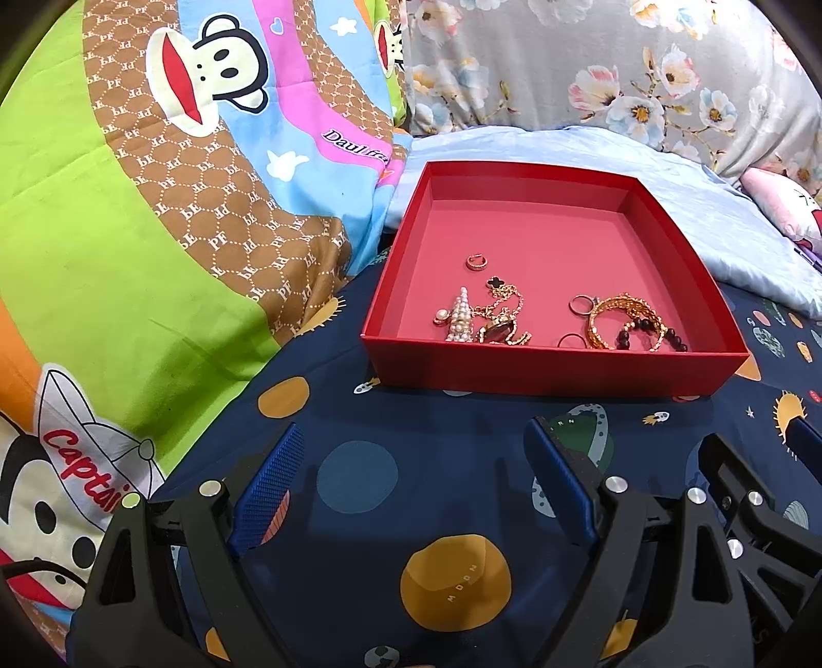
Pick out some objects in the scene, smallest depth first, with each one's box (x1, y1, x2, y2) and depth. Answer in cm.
black bead bracelet: [616, 318, 688, 352], 18.4 cm
pearl hair clip: [434, 287, 473, 342], 19.8 cm
gold ring: [465, 254, 488, 271], 25.5 cm
red box: [361, 161, 749, 397], 26.8 cm

